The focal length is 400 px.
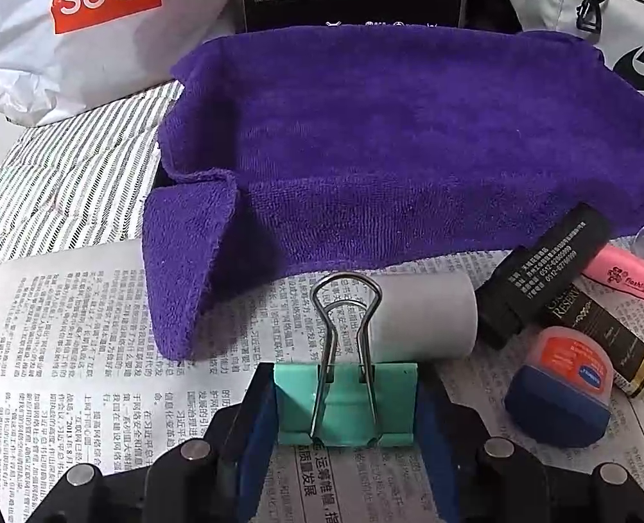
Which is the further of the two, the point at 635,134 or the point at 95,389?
the point at 635,134

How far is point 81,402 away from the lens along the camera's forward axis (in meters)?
0.117

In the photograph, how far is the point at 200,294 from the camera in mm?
117

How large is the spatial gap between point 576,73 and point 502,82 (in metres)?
0.083

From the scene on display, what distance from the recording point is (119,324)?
0.456ft

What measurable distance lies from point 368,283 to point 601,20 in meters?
0.351

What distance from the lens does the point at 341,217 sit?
138mm

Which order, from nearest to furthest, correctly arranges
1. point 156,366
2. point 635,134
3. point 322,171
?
point 156,366, point 322,171, point 635,134

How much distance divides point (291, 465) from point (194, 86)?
0.660 feet

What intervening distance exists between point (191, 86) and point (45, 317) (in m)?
0.148

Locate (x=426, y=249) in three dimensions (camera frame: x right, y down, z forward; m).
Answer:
(0.041, -0.005, 0.151)

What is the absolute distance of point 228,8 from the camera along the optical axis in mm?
303

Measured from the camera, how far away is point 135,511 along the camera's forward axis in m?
0.062

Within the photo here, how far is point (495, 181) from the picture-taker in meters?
0.133

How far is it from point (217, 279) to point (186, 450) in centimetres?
6.7

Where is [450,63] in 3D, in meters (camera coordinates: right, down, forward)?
(0.102, -0.162, 0.279)

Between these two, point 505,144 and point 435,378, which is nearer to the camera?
point 435,378

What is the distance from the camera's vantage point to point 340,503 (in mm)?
98

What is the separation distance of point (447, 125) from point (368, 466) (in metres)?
0.194

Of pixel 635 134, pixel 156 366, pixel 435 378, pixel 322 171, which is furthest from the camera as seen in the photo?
pixel 635 134

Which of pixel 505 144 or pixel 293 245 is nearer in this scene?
pixel 293 245

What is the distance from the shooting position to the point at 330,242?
0.145 m

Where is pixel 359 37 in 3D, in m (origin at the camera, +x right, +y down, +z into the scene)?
(0.026, -0.173, 0.269)
